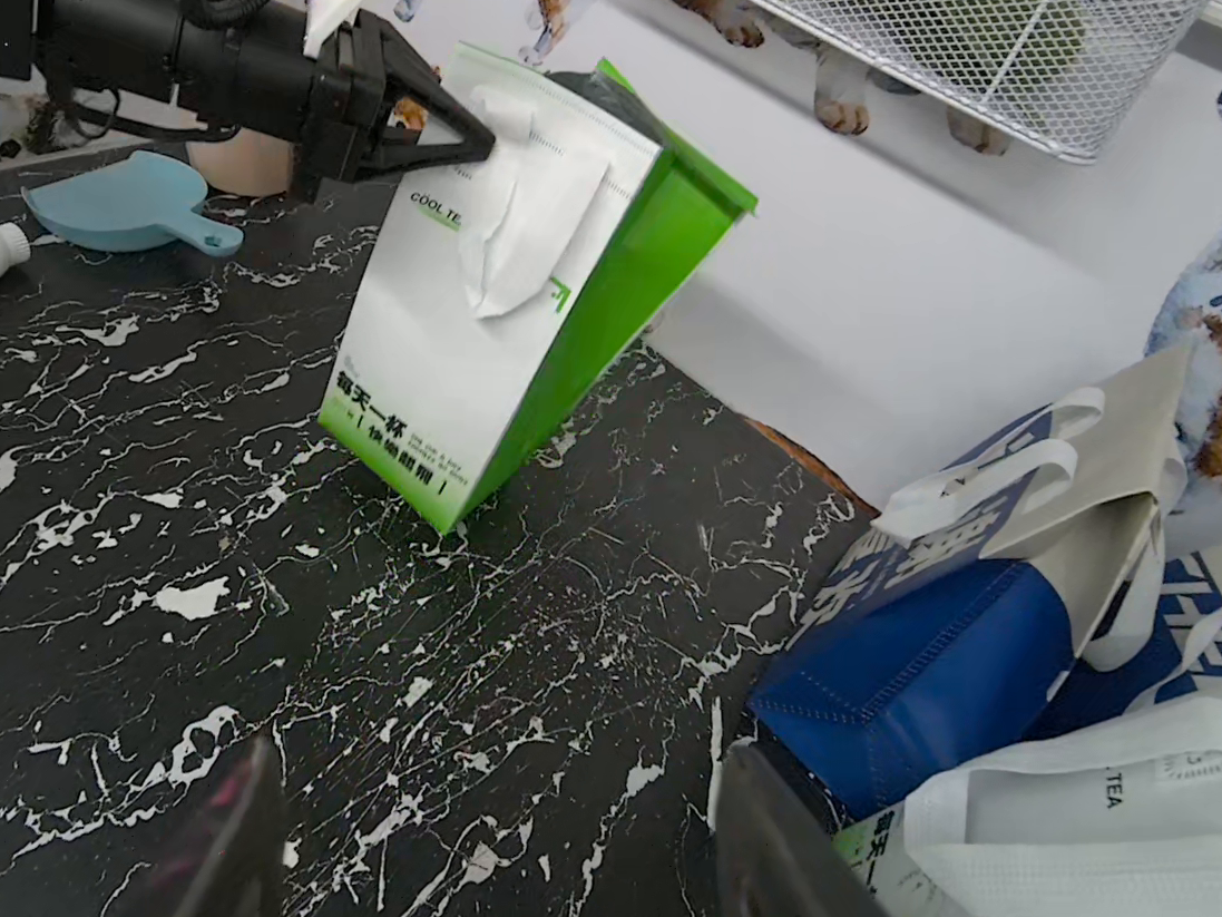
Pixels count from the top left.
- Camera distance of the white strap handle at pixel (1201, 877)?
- Roughly 242 millimetres.
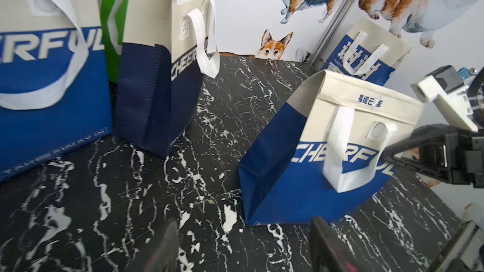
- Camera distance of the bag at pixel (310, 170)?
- Roughly 291 millimetres.
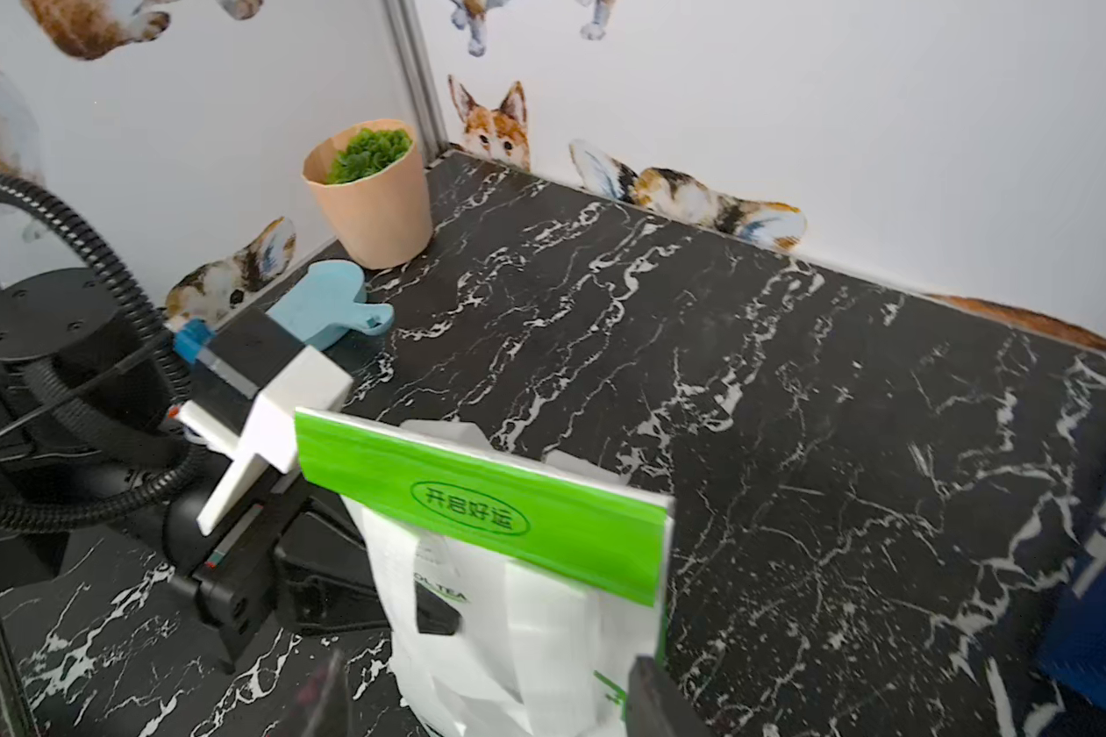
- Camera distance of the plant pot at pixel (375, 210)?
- Roughly 631 millimetres.
